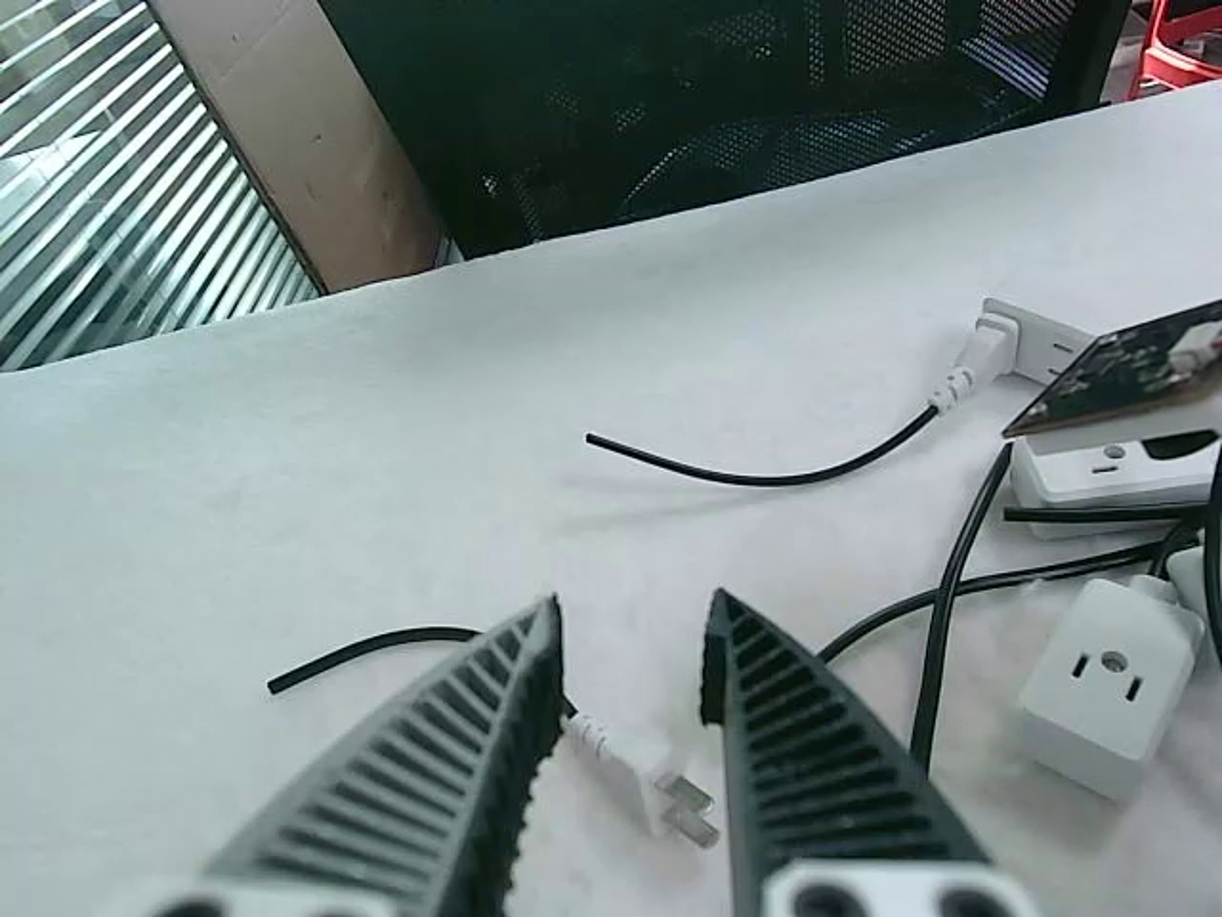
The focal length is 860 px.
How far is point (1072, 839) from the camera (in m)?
0.201
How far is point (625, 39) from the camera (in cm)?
54.6
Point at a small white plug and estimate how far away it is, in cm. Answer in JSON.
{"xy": [652, 791], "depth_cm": 21.6}
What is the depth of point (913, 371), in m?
0.329
